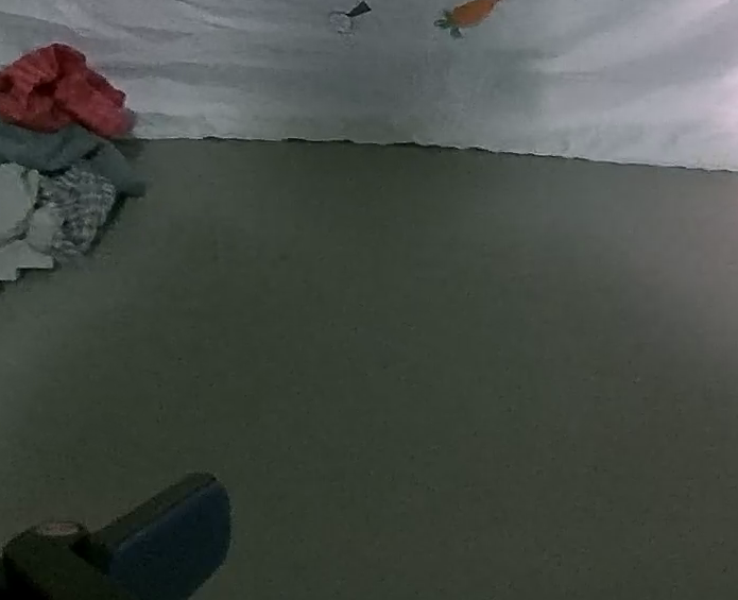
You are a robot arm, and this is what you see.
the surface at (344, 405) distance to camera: 52.5 cm
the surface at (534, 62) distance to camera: 82.4 cm
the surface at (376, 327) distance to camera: 59.9 cm
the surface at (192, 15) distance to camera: 84.9 cm
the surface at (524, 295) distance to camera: 62.5 cm
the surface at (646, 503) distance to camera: 43.7 cm
